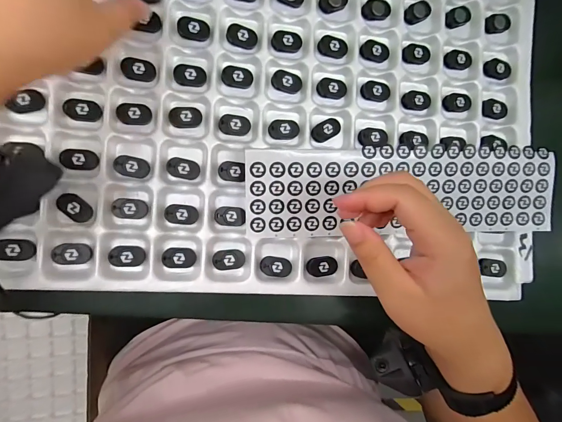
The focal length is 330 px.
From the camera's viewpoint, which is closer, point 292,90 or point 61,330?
point 292,90

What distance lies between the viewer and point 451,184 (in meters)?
0.315

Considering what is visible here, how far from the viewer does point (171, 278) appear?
11.54 inches

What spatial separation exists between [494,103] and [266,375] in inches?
14.00

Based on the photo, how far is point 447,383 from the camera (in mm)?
250

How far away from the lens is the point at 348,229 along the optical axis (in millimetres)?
203

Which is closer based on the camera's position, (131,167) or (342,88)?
(131,167)

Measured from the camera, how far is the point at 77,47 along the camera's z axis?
197 millimetres

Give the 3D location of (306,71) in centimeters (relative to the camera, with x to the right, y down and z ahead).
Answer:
(2.4, -13.3, 31.3)

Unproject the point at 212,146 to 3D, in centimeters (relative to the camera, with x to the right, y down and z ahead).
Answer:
(-6.2, -5.8, 29.8)

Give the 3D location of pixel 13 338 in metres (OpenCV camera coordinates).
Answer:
(-0.551, 0.263, 0.680)

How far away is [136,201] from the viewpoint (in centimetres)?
29.3

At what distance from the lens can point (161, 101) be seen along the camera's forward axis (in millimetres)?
292

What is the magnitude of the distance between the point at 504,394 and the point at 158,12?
0.417 m

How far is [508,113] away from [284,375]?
0.350 m

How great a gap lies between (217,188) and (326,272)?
12.7 centimetres

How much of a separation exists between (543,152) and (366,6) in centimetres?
22.6

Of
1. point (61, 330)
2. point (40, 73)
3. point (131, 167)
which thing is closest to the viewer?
point (40, 73)

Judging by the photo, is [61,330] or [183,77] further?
[61,330]

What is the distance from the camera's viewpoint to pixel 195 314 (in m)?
0.334

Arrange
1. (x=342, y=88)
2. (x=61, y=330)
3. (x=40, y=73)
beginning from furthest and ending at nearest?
(x=61, y=330), (x=342, y=88), (x=40, y=73)

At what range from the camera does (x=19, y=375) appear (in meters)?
0.691

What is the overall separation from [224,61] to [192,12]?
0.055 m
